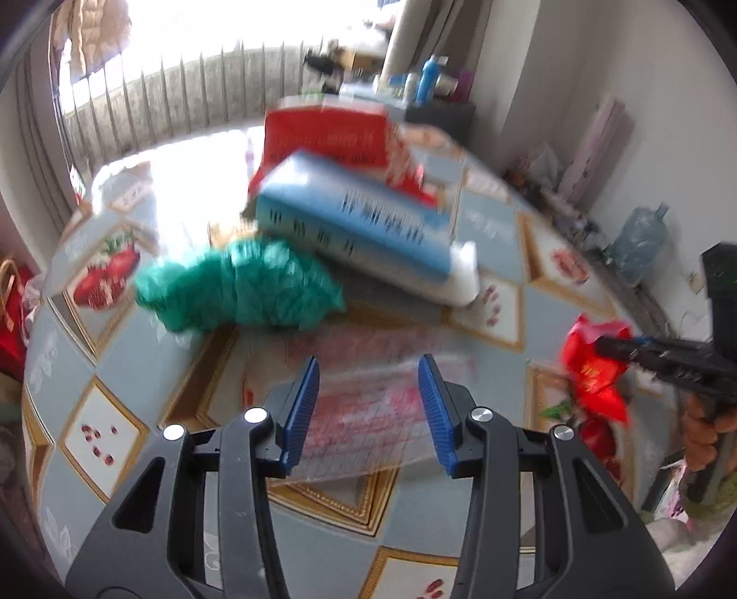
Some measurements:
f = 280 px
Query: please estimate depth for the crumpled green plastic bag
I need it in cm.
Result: 14.2
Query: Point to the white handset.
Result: no white handset in view
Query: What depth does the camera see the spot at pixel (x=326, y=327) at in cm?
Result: 17.9
